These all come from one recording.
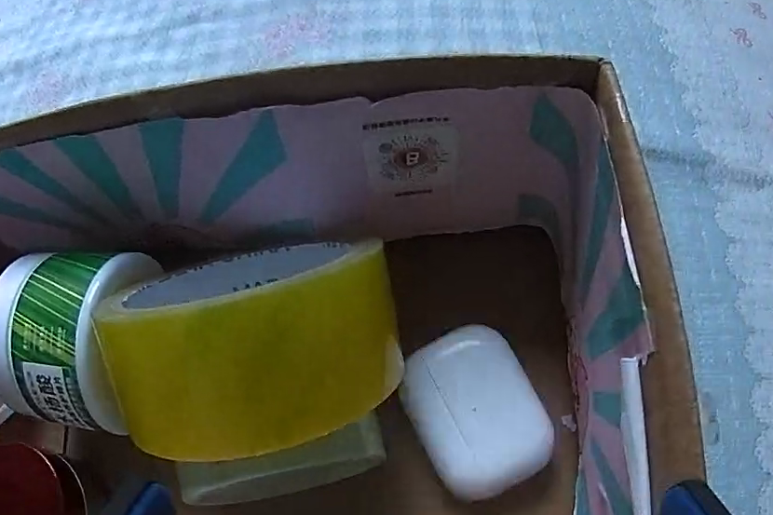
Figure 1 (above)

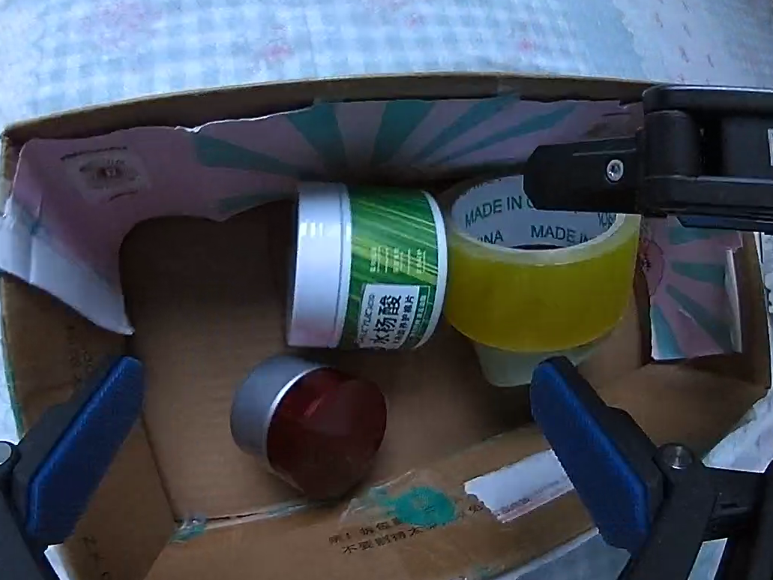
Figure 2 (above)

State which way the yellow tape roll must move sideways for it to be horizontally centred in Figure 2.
left
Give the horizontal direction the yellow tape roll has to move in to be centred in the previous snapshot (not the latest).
right
